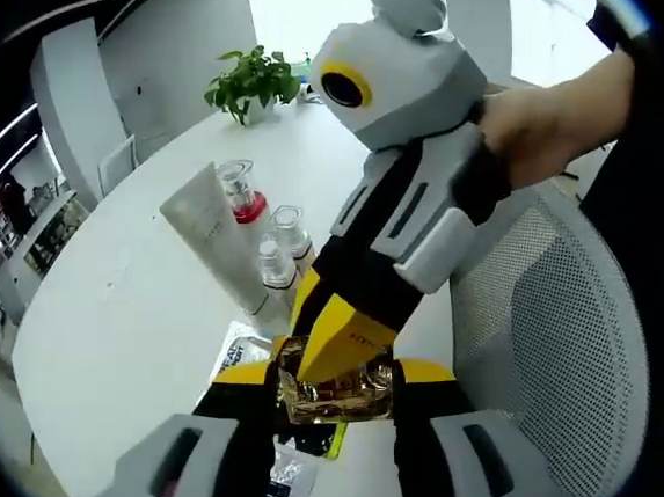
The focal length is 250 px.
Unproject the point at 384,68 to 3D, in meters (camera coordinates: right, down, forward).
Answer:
(0.021, -0.071, 0.076)

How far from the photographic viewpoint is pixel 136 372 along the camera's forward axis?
22.7 cm

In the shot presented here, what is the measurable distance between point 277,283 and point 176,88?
10.163 feet

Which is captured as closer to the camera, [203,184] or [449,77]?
[449,77]

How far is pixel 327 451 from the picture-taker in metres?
0.17

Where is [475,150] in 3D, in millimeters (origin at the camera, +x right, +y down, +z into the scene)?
(55, -37, 76)

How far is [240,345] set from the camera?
255 mm

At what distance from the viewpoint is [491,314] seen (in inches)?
8.91

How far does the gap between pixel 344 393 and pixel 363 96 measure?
0.466ft

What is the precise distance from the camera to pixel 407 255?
0.08 m

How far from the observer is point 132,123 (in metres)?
2.18

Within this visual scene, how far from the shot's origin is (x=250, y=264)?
226 millimetres

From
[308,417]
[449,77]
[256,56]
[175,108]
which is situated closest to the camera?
[449,77]

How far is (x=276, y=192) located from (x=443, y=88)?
431mm

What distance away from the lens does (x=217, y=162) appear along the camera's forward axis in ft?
2.10

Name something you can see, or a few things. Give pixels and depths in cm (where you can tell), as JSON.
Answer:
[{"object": "grey mesh chair", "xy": [557, 344]}, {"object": "small clear packet", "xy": [285, 480]}, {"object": "potted plant", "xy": [250, 80], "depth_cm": 70.0}, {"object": "white table", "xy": [123, 309], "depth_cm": 30.3}, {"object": "crinkled gold foil sachet", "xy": [337, 381]}]

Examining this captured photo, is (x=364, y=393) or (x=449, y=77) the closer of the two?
(x=449, y=77)

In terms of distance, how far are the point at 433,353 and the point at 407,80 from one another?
0.816 feet
